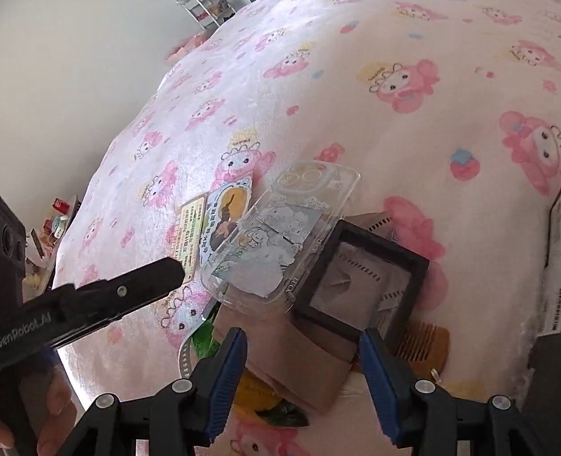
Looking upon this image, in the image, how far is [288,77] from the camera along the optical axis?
0.354 m

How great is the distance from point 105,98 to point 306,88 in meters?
1.884

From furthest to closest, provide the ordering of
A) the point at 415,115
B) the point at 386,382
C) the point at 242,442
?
the point at 415,115
the point at 242,442
the point at 386,382

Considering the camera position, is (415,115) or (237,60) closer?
(415,115)

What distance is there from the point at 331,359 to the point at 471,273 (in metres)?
0.108

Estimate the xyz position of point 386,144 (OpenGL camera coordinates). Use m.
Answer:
(0.092, 0.076, -0.222)

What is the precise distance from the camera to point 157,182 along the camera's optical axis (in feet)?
1.257

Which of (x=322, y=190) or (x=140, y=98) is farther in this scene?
(x=140, y=98)

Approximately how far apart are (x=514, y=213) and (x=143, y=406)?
0.767 feet

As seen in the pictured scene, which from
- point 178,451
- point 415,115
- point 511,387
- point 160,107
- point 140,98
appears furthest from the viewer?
point 140,98

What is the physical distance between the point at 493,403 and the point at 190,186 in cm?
35.3

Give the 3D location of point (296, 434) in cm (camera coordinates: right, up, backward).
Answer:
(0.9, -14.9, -15.7)

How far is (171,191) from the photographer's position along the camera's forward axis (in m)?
0.351

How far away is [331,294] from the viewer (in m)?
0.164

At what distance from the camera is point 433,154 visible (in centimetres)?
19.5

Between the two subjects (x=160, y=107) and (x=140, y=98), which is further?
(x=140, y=98)

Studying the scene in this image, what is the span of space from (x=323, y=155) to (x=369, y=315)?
0.155 m

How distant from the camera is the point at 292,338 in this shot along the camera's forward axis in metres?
0.157

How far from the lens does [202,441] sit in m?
0.058

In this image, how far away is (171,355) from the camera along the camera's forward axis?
235 millimetres

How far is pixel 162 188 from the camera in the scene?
0.366m

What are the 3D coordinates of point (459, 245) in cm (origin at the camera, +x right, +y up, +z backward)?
(12.0, -0.9, -15.6)

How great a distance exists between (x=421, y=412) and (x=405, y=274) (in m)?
0.114
